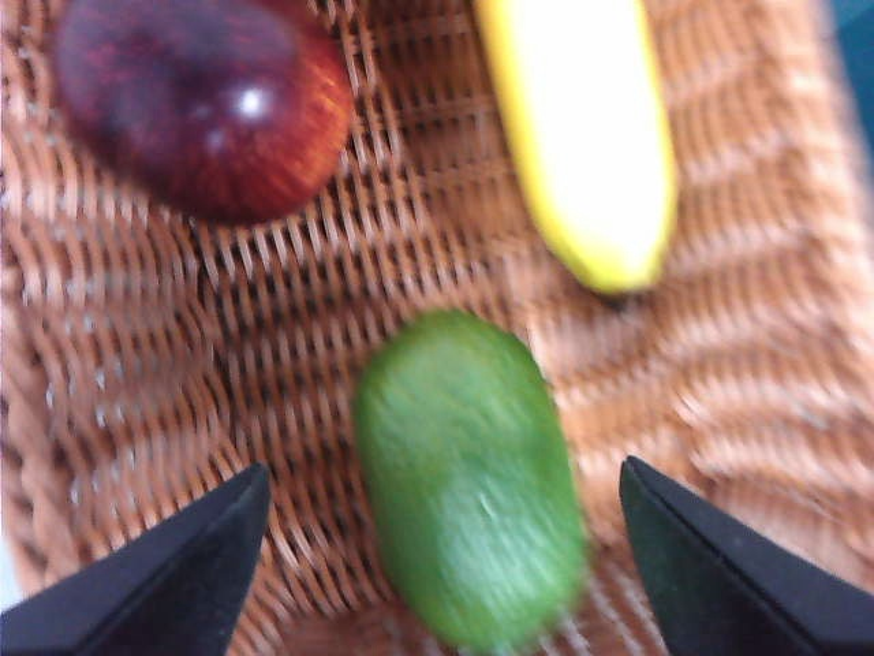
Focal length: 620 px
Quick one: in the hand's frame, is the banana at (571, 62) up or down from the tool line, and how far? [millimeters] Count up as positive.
79

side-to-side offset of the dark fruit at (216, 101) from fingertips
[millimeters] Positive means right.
-48

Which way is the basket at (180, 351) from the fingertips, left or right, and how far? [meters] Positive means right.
-0.075

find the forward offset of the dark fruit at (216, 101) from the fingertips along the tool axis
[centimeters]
3.1

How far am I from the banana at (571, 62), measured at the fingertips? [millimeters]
101

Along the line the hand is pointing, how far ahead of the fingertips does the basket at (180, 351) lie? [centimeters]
5.4

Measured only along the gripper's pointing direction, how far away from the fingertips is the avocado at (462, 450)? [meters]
0.012

